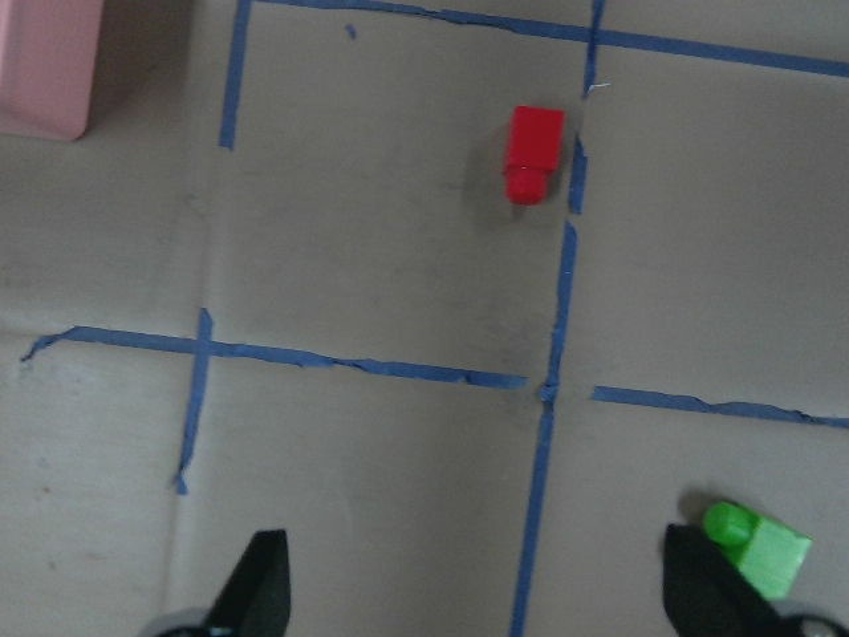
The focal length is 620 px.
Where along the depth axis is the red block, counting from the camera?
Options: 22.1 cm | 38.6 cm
38.6 cm
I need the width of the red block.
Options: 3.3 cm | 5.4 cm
3.3 cm
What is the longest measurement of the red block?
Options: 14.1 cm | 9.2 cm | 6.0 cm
6.0 cm
